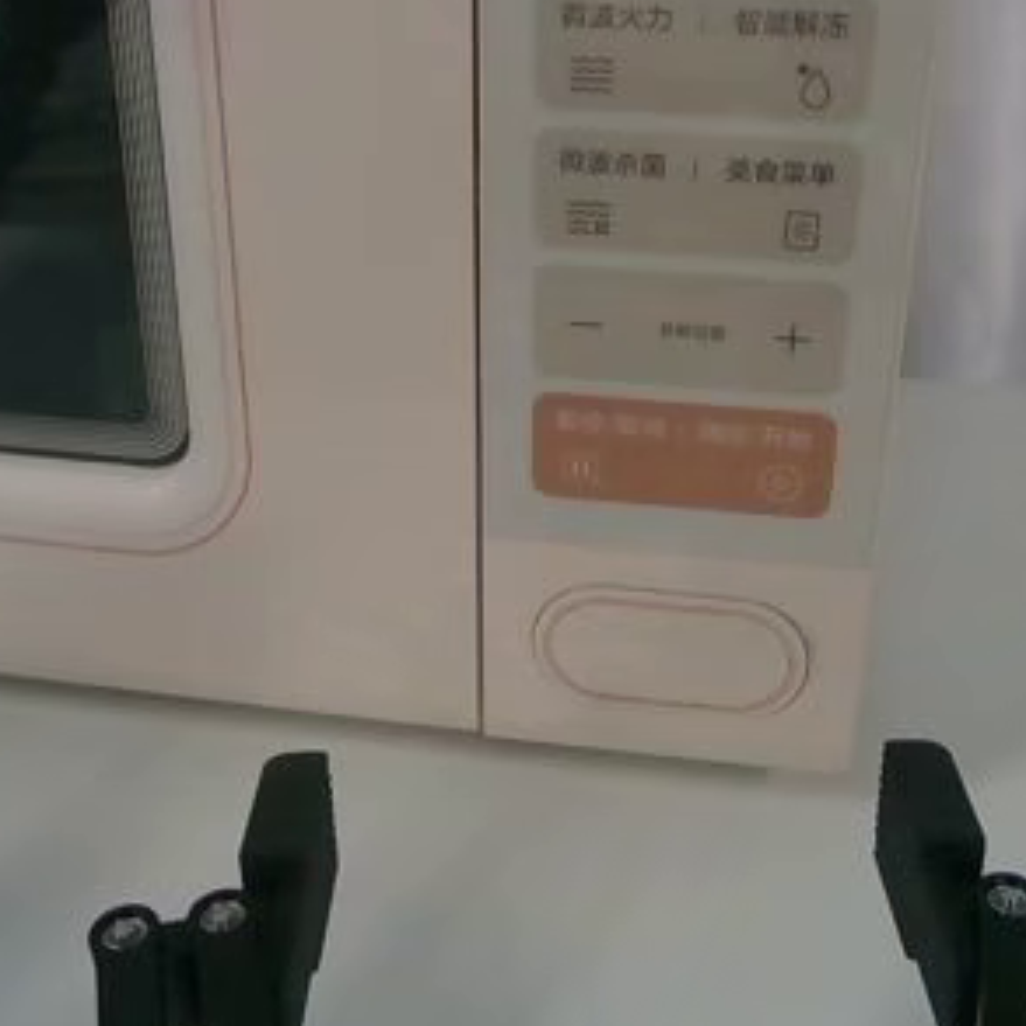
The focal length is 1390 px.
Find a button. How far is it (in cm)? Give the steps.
Position in the image: (656, 649)
Endpoints: (532, 637), (811, 663)
Size in the image = √((811 − 532)² + (663 − 637)²) = 280 px
Physical size ≈ 5.8 cm
Depth = focal length × physical size / size in the image = 1390 × 5.8 / 280 = 28.8 cm
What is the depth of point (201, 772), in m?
0.311
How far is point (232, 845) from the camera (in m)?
0.291
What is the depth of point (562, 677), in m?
0.296
